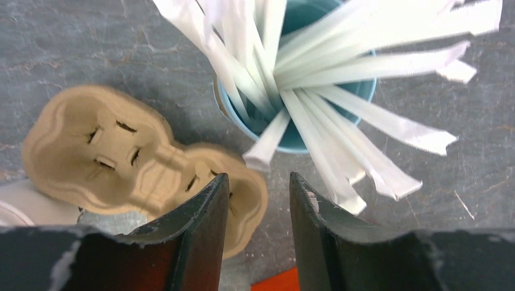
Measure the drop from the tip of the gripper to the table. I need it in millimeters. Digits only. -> 176
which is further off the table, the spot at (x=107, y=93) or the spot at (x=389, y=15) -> spot at (x=389, y=15)
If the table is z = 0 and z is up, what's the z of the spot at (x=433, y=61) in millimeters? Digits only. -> 198
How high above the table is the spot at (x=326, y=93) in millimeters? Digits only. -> 133
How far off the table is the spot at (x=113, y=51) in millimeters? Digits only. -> 0
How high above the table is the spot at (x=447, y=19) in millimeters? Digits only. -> 201
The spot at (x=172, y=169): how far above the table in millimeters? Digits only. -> 71
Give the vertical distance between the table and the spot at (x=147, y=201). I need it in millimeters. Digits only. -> 70
